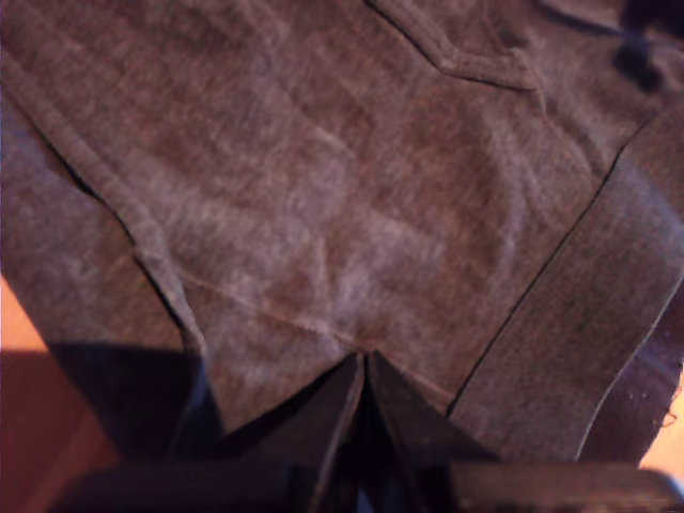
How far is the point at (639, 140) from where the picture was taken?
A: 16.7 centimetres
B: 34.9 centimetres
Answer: A
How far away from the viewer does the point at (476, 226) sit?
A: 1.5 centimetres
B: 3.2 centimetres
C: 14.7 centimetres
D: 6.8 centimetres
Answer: C
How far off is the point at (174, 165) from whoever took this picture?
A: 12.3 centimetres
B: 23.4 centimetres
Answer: A
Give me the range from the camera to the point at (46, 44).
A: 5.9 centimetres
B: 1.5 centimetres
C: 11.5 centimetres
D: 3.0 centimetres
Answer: C
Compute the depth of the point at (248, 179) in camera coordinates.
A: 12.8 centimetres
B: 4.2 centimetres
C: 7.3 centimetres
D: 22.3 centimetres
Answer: A
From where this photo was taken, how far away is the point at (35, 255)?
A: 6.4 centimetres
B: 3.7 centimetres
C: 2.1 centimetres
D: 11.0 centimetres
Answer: D
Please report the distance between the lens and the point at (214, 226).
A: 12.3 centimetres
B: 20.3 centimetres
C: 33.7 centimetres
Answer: A
